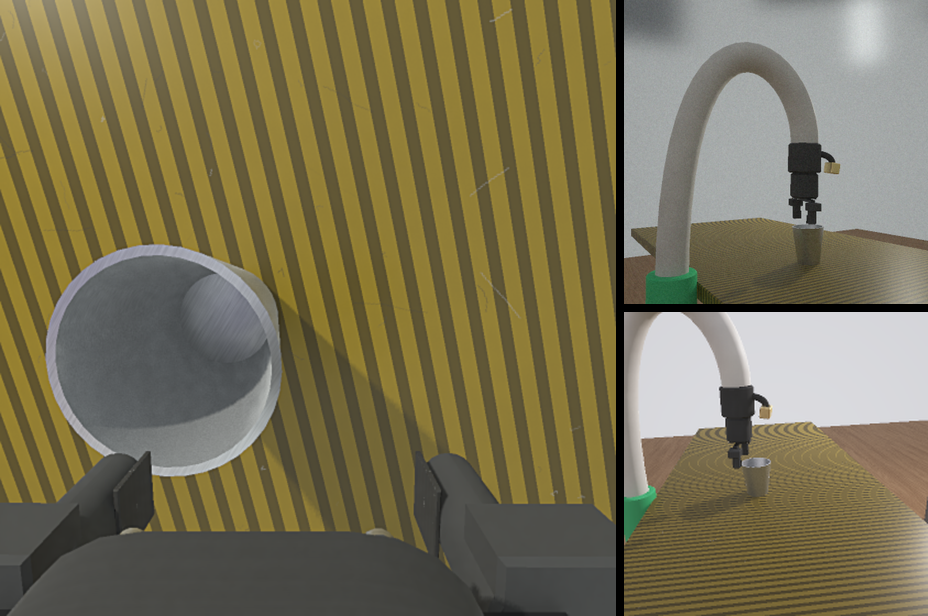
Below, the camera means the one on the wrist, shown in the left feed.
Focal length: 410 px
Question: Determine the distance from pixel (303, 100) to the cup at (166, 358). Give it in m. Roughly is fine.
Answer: Straight line: 0.13 metres.

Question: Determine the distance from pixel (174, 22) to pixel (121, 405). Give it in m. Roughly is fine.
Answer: Straight line: 0.17 metres.

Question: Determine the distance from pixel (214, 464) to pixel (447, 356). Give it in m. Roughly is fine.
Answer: Straight line: 0.12 metres.

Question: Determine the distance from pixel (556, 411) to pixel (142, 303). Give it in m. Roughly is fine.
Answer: Straight line: 0.20 metres.

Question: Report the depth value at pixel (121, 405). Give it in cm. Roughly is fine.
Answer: Approximately 14 centimetres.

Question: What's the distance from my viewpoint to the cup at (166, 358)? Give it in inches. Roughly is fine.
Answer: About 7 inches.

